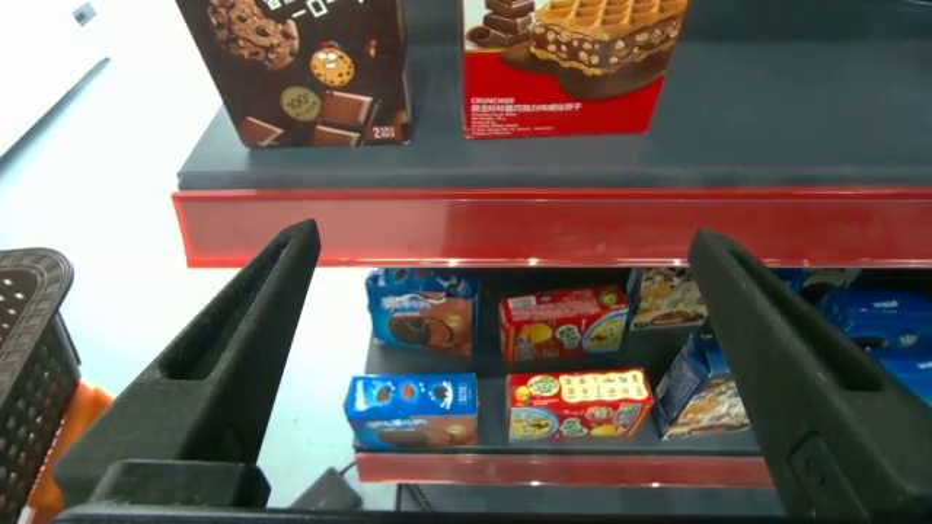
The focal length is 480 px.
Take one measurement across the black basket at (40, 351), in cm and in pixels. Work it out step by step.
True size ≈ 13.2 cm
Edges: (40, 248), (40, 470)
Size in the image = 470 − 248 = 222 px
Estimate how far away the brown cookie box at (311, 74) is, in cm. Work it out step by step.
True size ≈ 8.8 cm
Edges: (210, 74), (405, 74)
Size in the image = 405 − 210 = 195 px
Distance from the camera = focal length × true size / size in the image = 480 × 8.8 / 195 = 21.7 cm
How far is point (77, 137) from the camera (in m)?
1.957
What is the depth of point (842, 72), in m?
0.283
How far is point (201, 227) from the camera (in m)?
0.238
